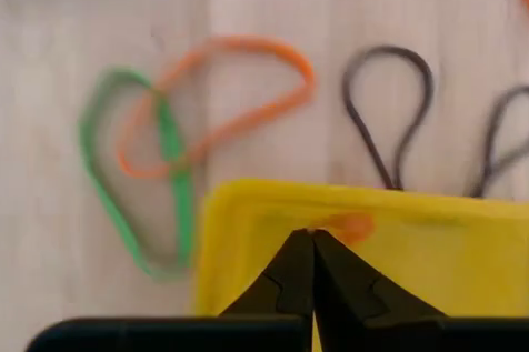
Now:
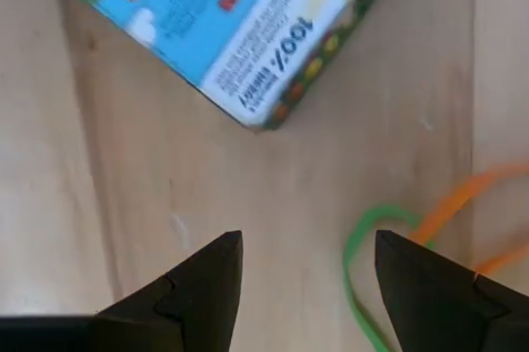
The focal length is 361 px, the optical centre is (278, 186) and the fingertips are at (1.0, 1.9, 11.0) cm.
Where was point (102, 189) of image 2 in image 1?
out of view
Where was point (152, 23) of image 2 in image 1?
out of view
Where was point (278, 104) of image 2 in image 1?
out of view
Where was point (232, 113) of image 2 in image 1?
out of view
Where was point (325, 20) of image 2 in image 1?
out of view
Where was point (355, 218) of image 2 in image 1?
[95, 79]
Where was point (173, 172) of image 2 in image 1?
out of view
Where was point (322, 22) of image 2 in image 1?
out of view
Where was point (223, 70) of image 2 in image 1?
out of view
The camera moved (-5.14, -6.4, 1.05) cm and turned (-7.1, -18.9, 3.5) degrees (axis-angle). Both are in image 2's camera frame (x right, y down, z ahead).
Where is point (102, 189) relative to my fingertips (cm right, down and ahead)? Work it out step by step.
Same point in image 1: out of view, so can't triangulate
Depth ≈ 14.0 cm
Right of the camera = (x − centre x) × depth ÷ focal length = (102 − 278) × 14.0 ÷ 361 = -6.8 cm
Down from the camera = (y − centre y) × depth ÷ focal length = (189 − 186) × 14.0 ÷ 361 = 0.1 cm
Offset = (right, down, depth) − fingertips = (-6.8, 0.1, 14.0) − (1.0, 1.9, 11.0) = (-7.8, -1.8, 3.0) cm
Would closing now pinch that exact spot? no
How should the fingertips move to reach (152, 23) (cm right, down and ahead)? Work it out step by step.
Same point in image 1: out of view, so can't triangulate
Depth ≈ 9.7 cm
Right of the camera = (x − centre x) × depth ÷ focal length = (152 − 278) × 9.7 ÷ 361 = -3.4 cm
Down from the camera = (y − centre y) × depth ÷ focal length = (23 − 186) × 9.7 ÷ 361 = -4.4 cm
Offset = (right, down, depth) − fingertips = (-3.4, -4.4, 9.7) − (1.0, 1.9, 11.0) = (-4.4, -6.3, -1.3) cm
Would closing now pinch that exact spot? no
